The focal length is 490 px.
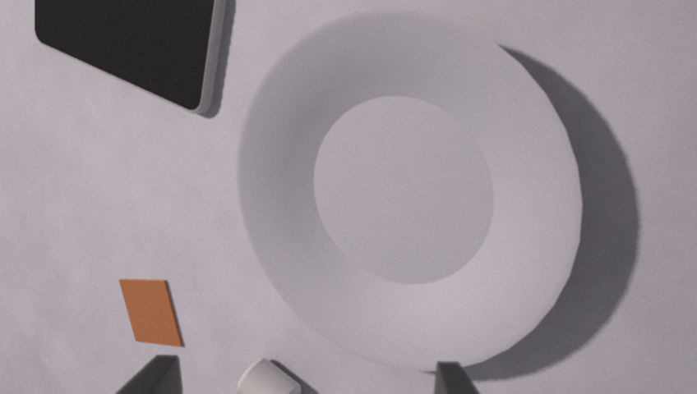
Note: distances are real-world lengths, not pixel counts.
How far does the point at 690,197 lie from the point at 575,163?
4.7 cm

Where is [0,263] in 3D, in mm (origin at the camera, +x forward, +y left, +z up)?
(450, 317, -61)

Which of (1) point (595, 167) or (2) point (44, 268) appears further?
(2) point (44, 268)

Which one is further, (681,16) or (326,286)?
(326,286)

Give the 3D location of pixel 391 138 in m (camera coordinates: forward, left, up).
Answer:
(0.232, -0.020, 0.028)

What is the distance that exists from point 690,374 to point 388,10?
0.191m

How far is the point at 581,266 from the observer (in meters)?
0.209

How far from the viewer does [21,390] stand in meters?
0.491

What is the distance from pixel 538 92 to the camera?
18.0cm

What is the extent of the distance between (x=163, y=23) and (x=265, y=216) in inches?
4.86

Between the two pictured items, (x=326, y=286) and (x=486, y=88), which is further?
(x=326, y=286)

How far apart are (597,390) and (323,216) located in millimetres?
151

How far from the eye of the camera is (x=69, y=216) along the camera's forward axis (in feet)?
1.245

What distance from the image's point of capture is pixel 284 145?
25.3 cm

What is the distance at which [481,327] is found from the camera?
0.718 feet

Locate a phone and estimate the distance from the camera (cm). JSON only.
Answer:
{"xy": [140, 43], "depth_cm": 28.8}

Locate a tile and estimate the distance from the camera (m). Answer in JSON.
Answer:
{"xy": [151, 311], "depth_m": 0.355}

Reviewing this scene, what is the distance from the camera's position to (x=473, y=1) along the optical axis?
204mm

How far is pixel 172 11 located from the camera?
0.890ft
